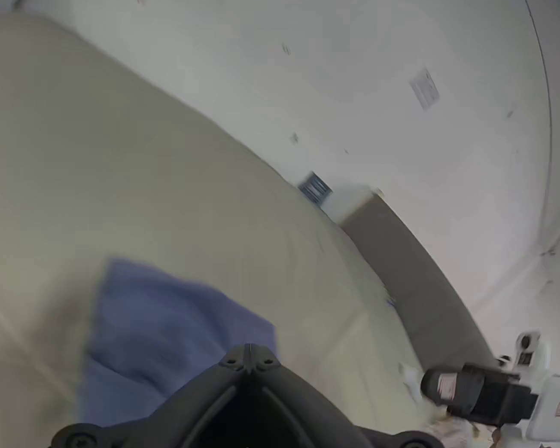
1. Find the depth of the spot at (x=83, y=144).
approximately 283 mm
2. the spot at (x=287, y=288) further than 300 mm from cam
yes
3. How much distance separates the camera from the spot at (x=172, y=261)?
approximately 289 mm
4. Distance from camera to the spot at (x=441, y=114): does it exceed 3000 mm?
no
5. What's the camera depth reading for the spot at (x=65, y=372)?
approximately 110 mm
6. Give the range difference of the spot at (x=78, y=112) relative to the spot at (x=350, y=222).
approximately -1127 mm
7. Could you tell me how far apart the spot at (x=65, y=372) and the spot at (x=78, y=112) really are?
approximately 432 mm
